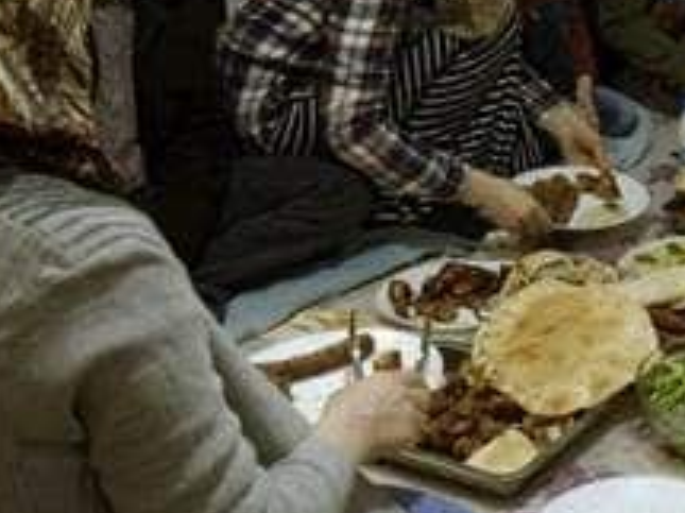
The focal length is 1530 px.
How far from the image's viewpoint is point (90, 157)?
1.21 m

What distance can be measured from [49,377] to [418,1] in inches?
68.5

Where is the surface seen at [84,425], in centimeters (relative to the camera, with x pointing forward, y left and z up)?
(119, 19, -12)

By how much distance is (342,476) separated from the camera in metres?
1.42

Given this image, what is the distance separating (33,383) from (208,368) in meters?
0.15

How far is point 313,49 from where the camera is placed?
273 cm

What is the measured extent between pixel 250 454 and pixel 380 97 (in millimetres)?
1450

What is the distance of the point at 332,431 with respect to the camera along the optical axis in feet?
4.94

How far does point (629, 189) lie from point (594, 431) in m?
0.75

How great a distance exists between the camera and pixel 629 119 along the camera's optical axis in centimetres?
330

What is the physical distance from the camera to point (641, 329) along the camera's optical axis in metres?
2.18

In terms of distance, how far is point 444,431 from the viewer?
6.72 ft

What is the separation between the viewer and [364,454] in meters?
1.50

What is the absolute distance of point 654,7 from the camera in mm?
3503

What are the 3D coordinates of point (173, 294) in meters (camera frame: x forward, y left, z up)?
(1.20, 0.13, -0.03)

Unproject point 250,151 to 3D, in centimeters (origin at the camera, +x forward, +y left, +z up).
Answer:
(283, 17, 19)
